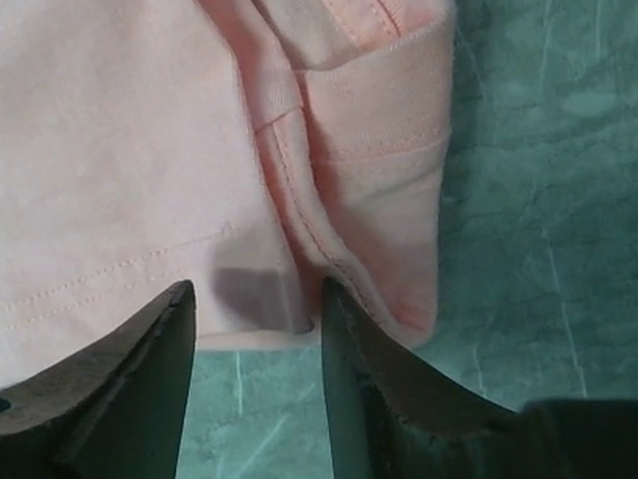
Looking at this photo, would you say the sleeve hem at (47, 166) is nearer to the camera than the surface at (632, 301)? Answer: no
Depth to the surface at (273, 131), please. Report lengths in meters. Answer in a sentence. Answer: From the viewpoint of this photo, the surface at (273, 131) is 0.139 m away.
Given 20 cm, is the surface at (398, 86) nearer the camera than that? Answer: yes
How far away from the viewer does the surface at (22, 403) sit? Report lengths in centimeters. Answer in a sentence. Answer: The surface at (22, 403) is at a depth of 7.6 cm.
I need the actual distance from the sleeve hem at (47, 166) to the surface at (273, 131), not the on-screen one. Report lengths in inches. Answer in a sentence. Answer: The 3D distance between the sleeve hem at (47, 166) and the surface at (273, 131) comes to 2.9 in.
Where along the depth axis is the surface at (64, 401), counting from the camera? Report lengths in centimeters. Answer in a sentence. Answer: The surface at (64, 401) is at a depth of 7.7 cm.
